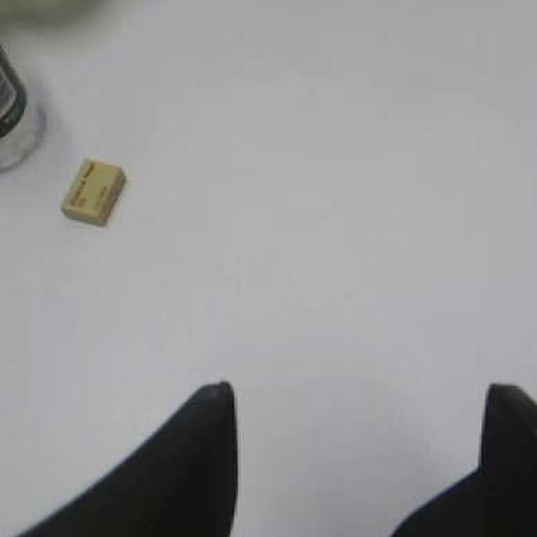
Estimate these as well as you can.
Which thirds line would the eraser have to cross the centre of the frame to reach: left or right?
Right
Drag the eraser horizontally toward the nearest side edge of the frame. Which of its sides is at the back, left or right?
Right
